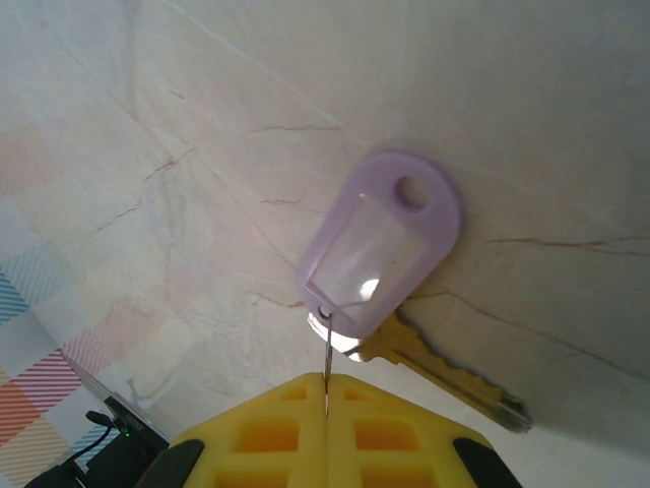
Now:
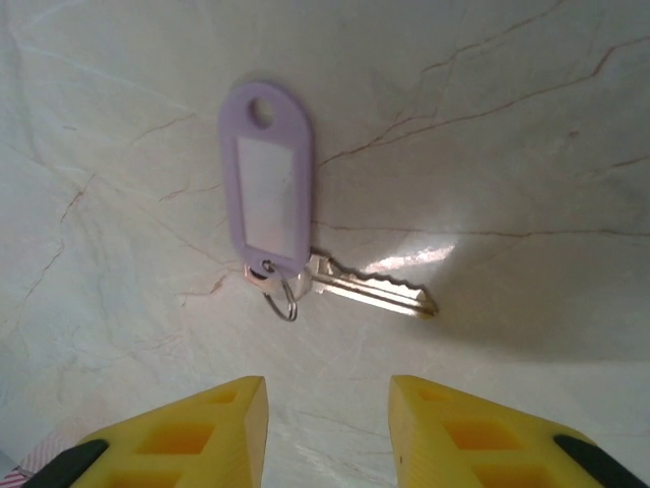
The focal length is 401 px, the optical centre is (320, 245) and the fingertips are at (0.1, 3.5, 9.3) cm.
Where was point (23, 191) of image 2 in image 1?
[111, 139]
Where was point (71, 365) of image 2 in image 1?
[123, 302]
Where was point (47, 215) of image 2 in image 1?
[130, 169]
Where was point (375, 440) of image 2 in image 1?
out of view
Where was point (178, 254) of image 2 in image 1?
[264, 259]
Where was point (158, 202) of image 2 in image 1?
[259, 203]
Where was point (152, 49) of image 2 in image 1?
[309, 38]
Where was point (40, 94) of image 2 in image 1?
[152, 47]
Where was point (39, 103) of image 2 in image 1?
[148, 57]
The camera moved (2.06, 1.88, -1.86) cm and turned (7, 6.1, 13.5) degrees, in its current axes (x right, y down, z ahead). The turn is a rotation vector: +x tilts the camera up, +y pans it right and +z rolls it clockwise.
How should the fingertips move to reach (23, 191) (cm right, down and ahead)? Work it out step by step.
In image 1: (111, 139)
Lens distortion: small
With the camera's turn undone = (111, 139) rotated by (-7, -6.1, -13.5) degrees = (43, 243)
Disparity in y = 243 - 191 = 52 px
Pixels from centre = 243 - 245 = -2 px
Depth = (focal length * move down - pixels from centre * move ahead) / disparity = (401 * 1.88 - (-2) * (-1.86)) / 52 = (753.88 - 3.72) / 52 = 750.16 / 52 = 14.4 cm
Right of the camera = (x - centre x) * depth / focal length = (23 - 320) * 14.4 / 401 = -10.7 cm
Down from the camera = (y - centre y) * depth / focal length = (191 - 245) * 14.4 / 401 = -1.9 cm
Offset = (right, down, depth) - fingertips = (-10.7, -1.9, 14.4) - (0.1, 3.5, 9.3) = (-10.8, -5.4, 5.1) cm
Is that point where the fingertips would close? no
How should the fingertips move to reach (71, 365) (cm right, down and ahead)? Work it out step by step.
In image 1: (123, 302)
Lens distortion: small
With the camera's turn undone = (123, 302) rotated by (-7, -6.1, -13.5) degrees = (86, 412)
Disparity in y = 412 - 365 = 47 px
Pixels from centre = 412 - 245 = 167 px
Depth = (focal length * move down - pixels from centre * move ahead) / disparity = (401 * 1.88 - 167 * (-1.86)) / 47 = (753.88 - (-310.62)) / 47 = 1064.5 / 47 = 22.6 cm
Right of the camera: about -14.2 cm
Down from the camera: about 6.9 cm
Offset = (right, down, depth) - fingertips = (-14.2, 6.9, 22.6) - (0.1, 3.5, 9.3) = (-14.3, 3.4, 13.3) cm
Is that point where the fingertips would close? no
